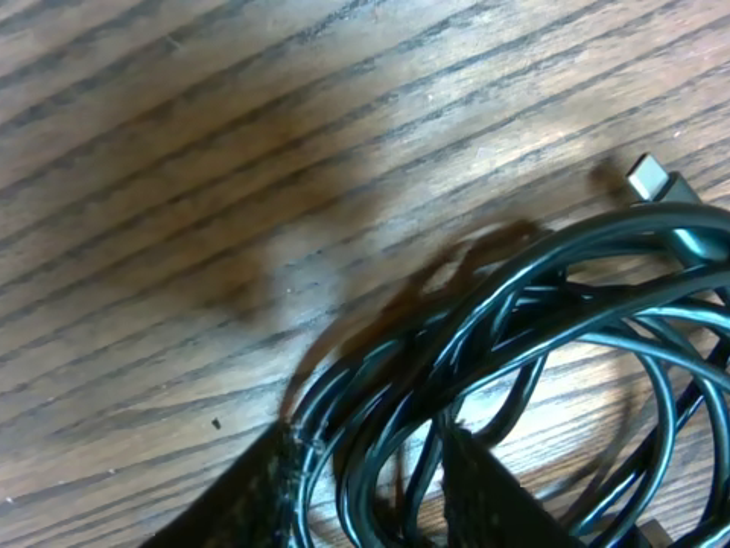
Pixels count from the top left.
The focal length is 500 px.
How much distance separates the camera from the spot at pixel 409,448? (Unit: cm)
About 12.9 centimetres.
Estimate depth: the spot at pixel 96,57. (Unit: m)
I'd estimate 0.087 metres.
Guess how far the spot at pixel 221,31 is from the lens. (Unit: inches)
About 3.5 inches.
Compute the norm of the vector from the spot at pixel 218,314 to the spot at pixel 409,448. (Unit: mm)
It comes to 61 millimetres.
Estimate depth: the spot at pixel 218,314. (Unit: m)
0.108 metres from the camera.
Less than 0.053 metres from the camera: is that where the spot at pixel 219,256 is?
no
